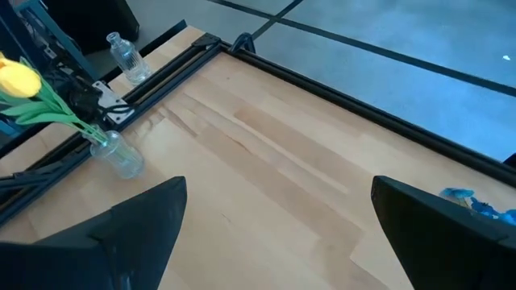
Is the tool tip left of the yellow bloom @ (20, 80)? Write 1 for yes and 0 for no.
0

